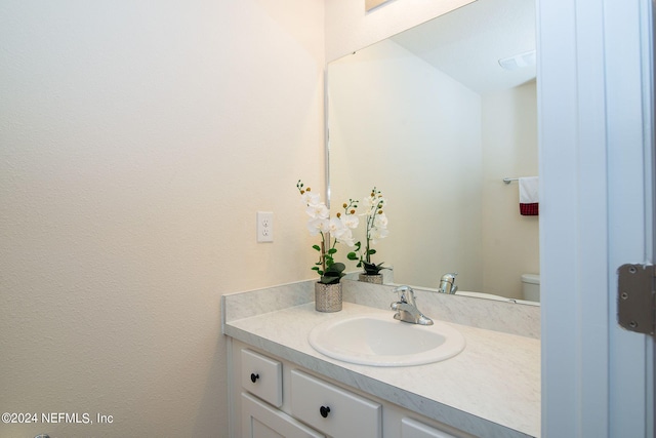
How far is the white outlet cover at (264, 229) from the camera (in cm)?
133.1
